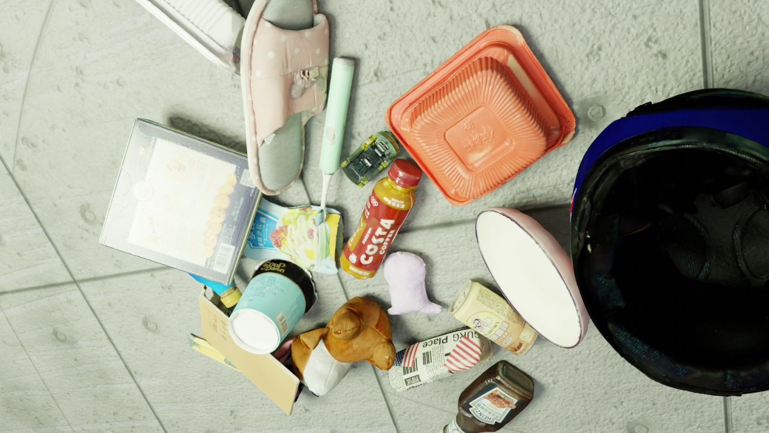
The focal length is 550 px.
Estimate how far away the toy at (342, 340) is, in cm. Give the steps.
Edge pixels: (297, 377), (388, 316)
Actual size ≈ 16.6 cm
Size in pixels = √((388 - 297)² + (377 - 316)²) = 110 px
Depth = focal length · actual size / size in pixels = 550 · 16.6 / 110 = 83.0 cm
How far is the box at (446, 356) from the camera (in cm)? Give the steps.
Edge pixels: (388, 376), (491, 342)
Actual size ≈ 15.9 cm
Size in pixels = √((491 - 388)² + (376 - 342)²) = 108 px
Depth = focal length · actual size / size in pixels = 550 · 15.9 / 108 = 81.0 cm
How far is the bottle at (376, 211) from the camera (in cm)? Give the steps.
Edge pixels: (411, 161), (353, 277)
Actual size ≈ 17.3 cm
Size in pixels = √((411 - 353)² + (277 - 161)²) = 130 px
Depth = focal length · actual size / size in pixels = 550 · 17.3 / 130 = 73.2 cm
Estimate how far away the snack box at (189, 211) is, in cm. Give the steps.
Edge pixels: (117, 176), (253, 221)
Actual size ≈ 19.4 cm
Size in pixels = √((253 - 117)² + (221 - 176)²) = 143 px
Depth = focal length · actual size / size in pixels = 550 · 19.4 / 143 = 74.6 cm
